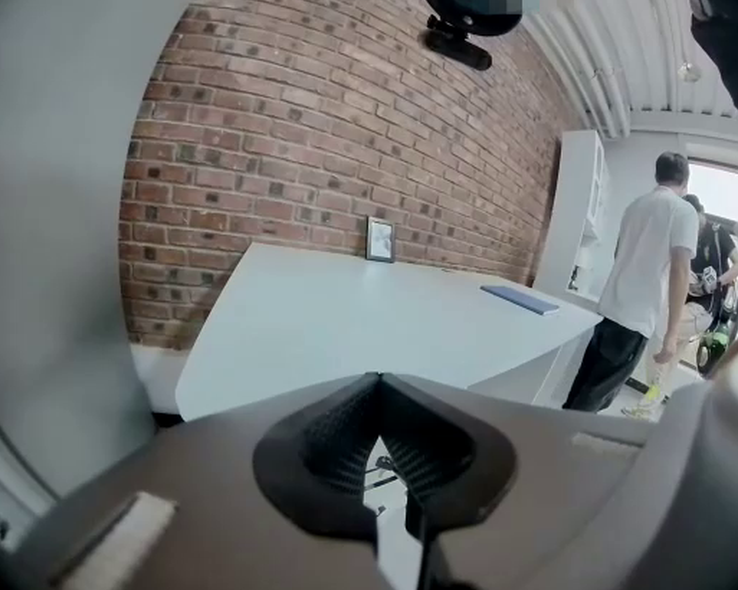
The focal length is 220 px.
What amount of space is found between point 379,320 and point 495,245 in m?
1.068

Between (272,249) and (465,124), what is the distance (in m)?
0.911

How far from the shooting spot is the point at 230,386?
0.434ft

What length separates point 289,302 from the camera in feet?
0.916

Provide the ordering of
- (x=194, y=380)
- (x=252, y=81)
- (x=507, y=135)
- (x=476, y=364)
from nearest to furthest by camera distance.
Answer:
(x=194, y=380) → (x=476, y=364) → (x=252, y=81) → (x=507, y=135)

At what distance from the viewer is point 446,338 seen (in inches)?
10.84

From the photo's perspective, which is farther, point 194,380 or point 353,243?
point 353,243

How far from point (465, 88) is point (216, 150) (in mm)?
987

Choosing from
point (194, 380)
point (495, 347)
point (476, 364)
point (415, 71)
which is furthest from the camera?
point (415, 71)

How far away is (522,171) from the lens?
0.968 meters

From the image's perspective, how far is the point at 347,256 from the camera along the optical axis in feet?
2.279

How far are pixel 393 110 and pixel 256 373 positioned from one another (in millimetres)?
824

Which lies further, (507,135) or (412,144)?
(507,135)

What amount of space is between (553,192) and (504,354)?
1.715 m

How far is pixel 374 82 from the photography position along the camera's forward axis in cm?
51.8

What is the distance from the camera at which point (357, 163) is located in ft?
2.019

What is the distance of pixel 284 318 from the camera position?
237 millimetres

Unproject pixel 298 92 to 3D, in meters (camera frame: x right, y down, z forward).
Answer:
(-0.211, -0.573, 0.456)

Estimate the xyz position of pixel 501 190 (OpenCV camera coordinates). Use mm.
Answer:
(686, -528, 935)

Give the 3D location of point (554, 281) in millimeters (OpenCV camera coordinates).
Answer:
(1242, -62, 1187)

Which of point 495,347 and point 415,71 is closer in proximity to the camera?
point 495,347

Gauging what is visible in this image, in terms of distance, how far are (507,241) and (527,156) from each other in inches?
21.14

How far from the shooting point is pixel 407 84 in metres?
0.557
